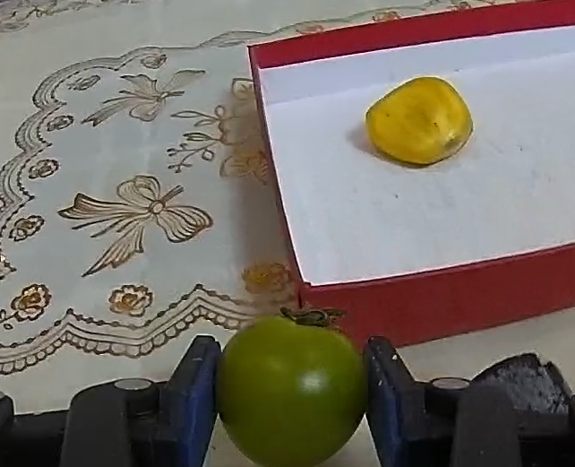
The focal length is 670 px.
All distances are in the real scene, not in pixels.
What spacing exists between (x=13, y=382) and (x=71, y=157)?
15.4cm

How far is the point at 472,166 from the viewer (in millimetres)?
286

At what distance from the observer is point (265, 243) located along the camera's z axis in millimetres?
269

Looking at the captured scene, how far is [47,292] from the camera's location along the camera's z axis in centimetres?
26.4

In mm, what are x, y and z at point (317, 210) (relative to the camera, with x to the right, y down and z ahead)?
(12, -10, 278)

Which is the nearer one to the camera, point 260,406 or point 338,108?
point 260,406

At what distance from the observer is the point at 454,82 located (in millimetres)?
345

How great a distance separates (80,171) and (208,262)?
11.1cm

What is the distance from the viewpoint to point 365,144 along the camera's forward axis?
0.309m

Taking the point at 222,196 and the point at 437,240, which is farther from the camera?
the point at 222,196

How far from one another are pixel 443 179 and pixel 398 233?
3.9cm

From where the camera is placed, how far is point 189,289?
25.2cm

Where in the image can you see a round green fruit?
(292, 390)

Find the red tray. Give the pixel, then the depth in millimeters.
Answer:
(519, 282), 202 millimeters

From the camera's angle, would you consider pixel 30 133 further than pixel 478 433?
Yes

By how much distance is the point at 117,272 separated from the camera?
26.6 centimetres

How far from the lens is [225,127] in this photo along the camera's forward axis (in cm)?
34.6

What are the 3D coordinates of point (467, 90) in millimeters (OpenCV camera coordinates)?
(94, -74, 336)

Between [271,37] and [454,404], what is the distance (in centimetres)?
37.5
